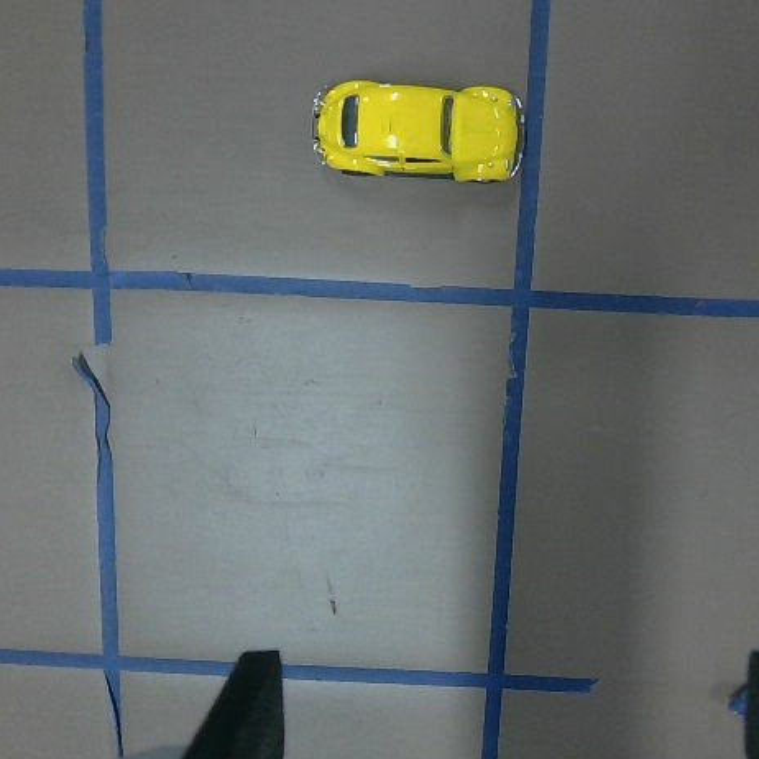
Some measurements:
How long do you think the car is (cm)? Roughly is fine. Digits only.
11
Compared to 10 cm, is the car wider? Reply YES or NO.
NO
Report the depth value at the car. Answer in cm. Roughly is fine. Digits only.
39
